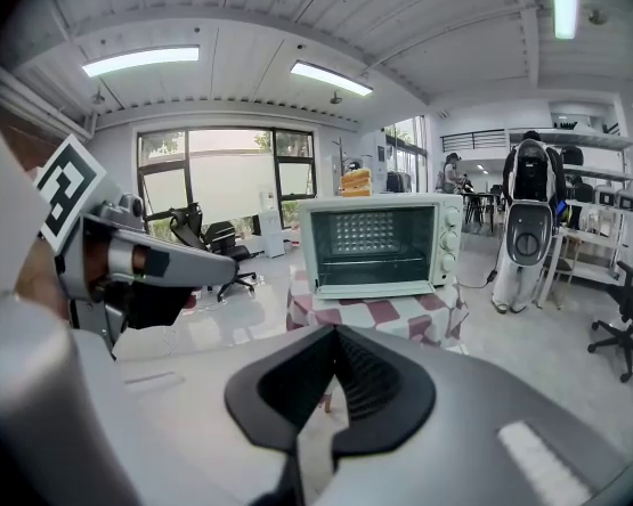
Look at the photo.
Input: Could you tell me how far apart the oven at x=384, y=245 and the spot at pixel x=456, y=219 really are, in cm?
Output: 32 centimetres.
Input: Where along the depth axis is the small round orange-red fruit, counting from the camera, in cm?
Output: Small round orange-red fruit not found.
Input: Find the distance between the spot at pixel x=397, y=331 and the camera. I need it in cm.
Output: 34 centimetres.
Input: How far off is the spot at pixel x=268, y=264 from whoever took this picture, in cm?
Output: 279 centimetres.
